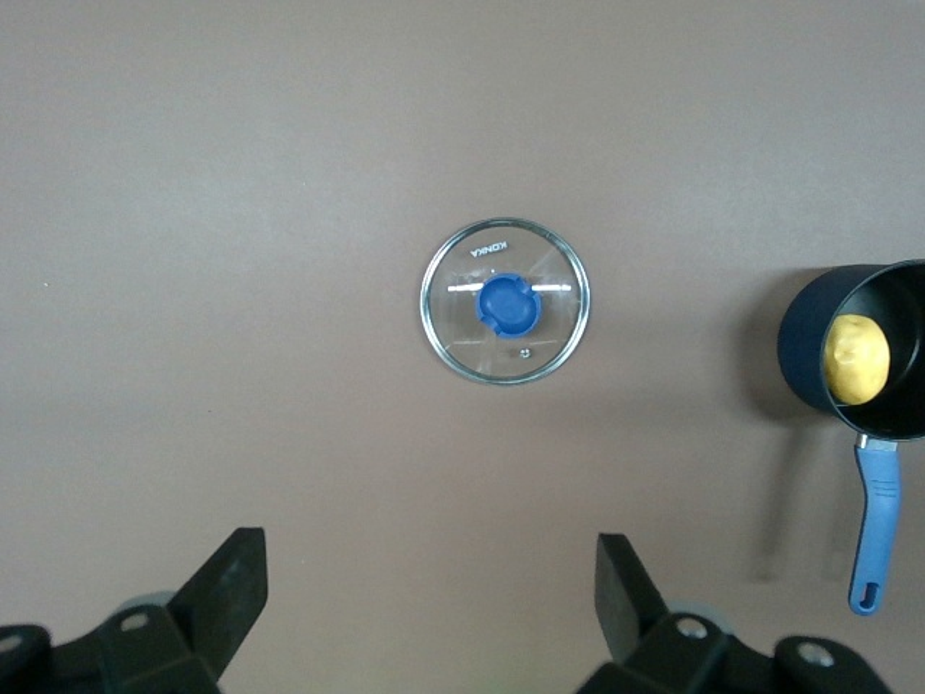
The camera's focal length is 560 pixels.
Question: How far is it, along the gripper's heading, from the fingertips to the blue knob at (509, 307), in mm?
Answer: 363 mm

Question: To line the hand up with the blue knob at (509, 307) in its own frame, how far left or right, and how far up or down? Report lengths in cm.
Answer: 4.9 cm to the right, 7.3 cm up

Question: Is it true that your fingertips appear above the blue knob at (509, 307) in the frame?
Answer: no

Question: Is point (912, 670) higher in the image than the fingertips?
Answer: no

